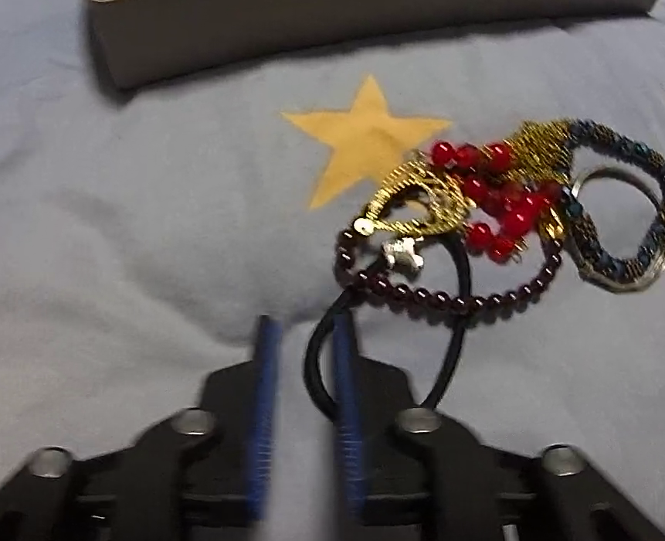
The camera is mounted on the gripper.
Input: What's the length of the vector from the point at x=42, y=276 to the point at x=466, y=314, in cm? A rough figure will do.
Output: Roughly 12 centimetres.
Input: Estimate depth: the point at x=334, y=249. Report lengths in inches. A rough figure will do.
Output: It's about 5 inches away.
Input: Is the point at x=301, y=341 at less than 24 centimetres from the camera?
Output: yes
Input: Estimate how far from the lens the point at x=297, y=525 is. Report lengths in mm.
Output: 100 millimetres or so.
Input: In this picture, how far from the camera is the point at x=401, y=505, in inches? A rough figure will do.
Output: 3 inches, roughly.
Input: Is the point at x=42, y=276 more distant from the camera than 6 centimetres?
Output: yes
